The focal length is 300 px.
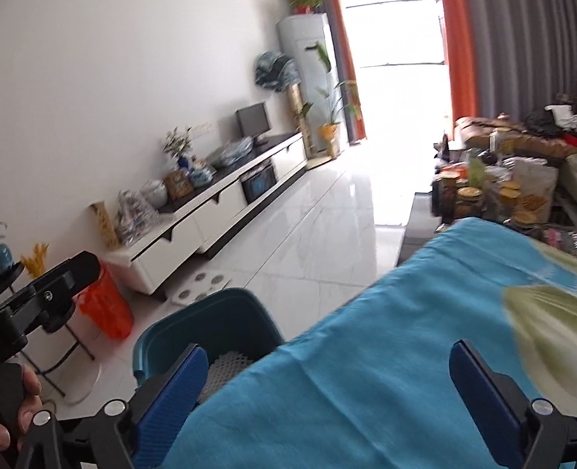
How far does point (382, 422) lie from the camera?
0.553 feet

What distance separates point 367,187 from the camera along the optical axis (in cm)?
238.2

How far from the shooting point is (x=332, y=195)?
2374mm

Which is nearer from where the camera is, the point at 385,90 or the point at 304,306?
the point at 304,306

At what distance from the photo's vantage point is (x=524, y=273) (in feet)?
0.801

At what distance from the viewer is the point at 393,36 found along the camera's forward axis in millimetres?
2977

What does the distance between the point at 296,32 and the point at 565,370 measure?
3.559 meters

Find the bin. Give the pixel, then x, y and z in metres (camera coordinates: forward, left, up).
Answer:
(208, 316), at (0.426, 0.122, -0.119)

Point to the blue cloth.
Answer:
[422,365]

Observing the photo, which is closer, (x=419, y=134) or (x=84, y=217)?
(x=84, y=217)

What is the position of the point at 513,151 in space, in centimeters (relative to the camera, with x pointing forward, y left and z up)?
(160.6, -154.2, 63.9)

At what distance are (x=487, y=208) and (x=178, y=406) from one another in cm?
107.0

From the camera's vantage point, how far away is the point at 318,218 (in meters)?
2.066

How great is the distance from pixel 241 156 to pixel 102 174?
116.4 centimetres

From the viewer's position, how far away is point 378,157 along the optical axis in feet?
10.011

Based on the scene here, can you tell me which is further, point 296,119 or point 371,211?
point 296,119

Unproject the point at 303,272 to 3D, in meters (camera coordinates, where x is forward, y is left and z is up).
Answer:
(1.557, -0.078, -0.201)

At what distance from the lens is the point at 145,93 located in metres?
1.714

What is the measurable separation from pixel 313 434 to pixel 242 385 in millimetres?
76
